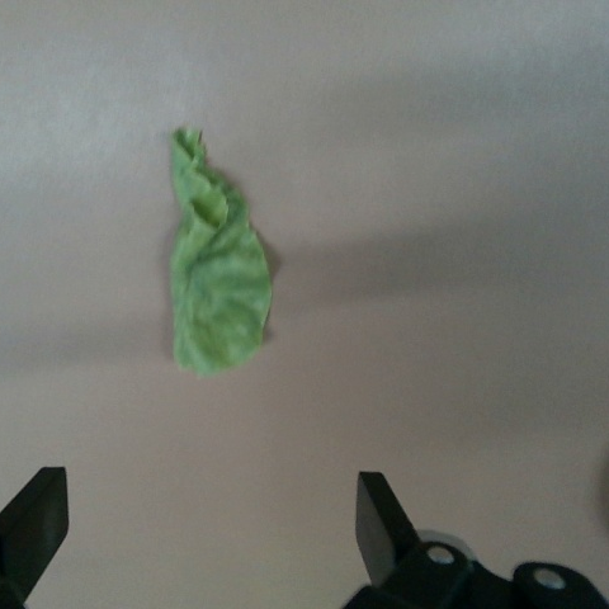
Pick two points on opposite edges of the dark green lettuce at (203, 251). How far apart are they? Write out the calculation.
Physical size ~ 5.7 cm
Edges: (171, 251), (264, 251)
Size in pixels = 264 - 171 = 93 px
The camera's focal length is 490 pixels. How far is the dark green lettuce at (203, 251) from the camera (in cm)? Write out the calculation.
Distance from the camera = focal length * physical size / size in pixels = 490 * 5.7 / 93 = 30.0 cm
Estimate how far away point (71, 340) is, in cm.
35.1
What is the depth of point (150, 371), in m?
0.357
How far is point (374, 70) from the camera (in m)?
0.276
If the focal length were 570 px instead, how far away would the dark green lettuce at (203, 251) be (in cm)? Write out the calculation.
Distance from the camera = focal length * physical size / size in pixels = 570 * 5.7 / 93 = 34.9 cm
